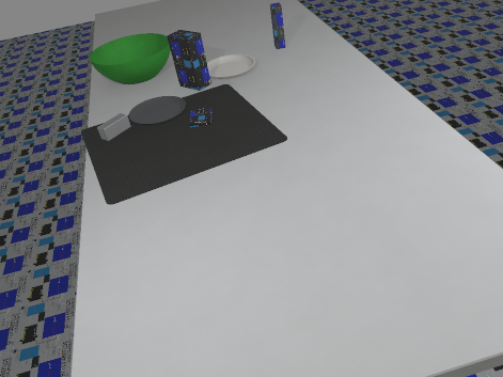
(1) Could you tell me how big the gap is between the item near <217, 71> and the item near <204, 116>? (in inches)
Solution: 6 inches
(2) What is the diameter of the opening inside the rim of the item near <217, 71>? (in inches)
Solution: 5 inches
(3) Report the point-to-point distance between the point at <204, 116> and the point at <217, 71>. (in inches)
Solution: 11 inches
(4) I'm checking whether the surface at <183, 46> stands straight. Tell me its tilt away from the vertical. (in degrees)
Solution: 1°
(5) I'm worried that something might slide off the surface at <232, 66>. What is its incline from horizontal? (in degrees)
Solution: 0°
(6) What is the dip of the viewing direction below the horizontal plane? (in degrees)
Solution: 36°
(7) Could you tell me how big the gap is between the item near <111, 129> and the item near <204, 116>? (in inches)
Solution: 6 inches
